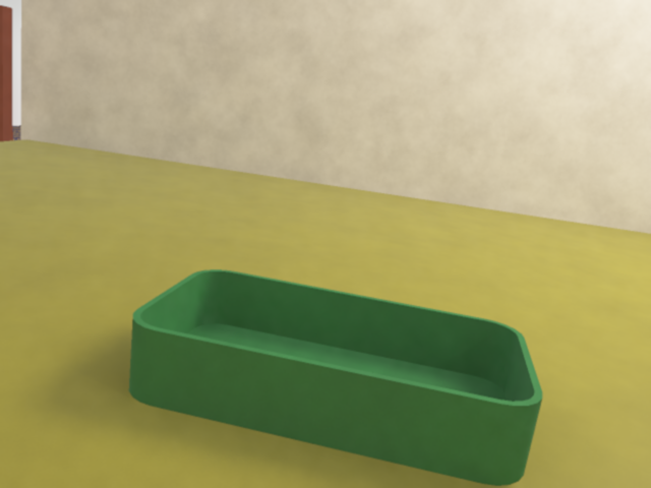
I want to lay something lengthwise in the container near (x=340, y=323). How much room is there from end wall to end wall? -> 17.9 centimeters
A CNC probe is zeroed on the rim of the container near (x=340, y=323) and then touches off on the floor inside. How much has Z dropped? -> 3.4 centimeters
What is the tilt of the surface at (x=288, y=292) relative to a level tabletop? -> 90 deg
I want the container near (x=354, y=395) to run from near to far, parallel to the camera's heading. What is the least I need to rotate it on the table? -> 80 deg
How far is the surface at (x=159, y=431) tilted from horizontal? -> 0 deg
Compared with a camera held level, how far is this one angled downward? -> 14 deg
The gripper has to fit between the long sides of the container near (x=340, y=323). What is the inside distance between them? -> 9.3 centimeters
